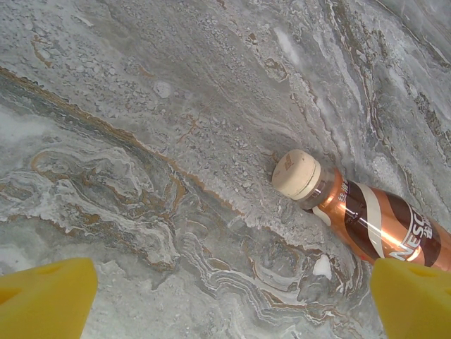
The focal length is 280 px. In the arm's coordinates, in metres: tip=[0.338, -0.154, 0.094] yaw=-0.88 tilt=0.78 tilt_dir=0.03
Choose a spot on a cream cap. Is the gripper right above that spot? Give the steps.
Cream cap: at (297, 173)
Spot straight below the gripper: (163, 247)
Offset right in the picture ≈ 0.075 m
Offset up in the picture ≈ 0.045 m
Picture right, in the arm's axes = (cos(yaw), sin(yaw)) = (cos(-0.88), sin(-0.88)) = (0.637, -0.771)
Picture up, in the arm's axes = (-sin(yaw), cos(yaw)) = (0.771, 0.637)
Move = offset right × picture right + offset up × picture up = 0.075 × (0.637, -0.771) + 0.045 × (0.771, 0.637) = (0.082, -0.029) m
New position = tip + move = (0.338, -0.154) + (0.082, -0.029) = (0.420, -0.183) m
Distance to move = √(0.082² + (-0.029)²) = 0.087 m
Lined up (within 0.02 m)? 0.087 ≥ 0.02, so no
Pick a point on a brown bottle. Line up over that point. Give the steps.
Brown bottle: at (381, 226)
Spot straight below the gripper: (163, 247)
Offset right in the picture ≈ 0.131 m
Offset up in the picture ≈ 0.010 m
Picture right, in the arm's axes = (cos(yaw), sin(yaw)) = (cos(-0.88), sin(-0.88)) = (0.637, -0.771)
Picture up, in the arm's axes = (-sin(yaw), cos(yaw)) = (0.771, 0.637)
Move = offset right × picture right + offset up × picture up = 0.131 × (0.637, -0.771) + 0.010 × (0.771, 0.637) = (0.091, -0.095) m
New position = tip + move = (0.338, -0.154) + (0.091, -0.095) = (0.429, -0.249) m
Distance to move = √(0.091² + (-0.095)²) = 0.132 m
Lined up to begin with (within 0.02 m)? 0.132 ≥ 0.02, so no
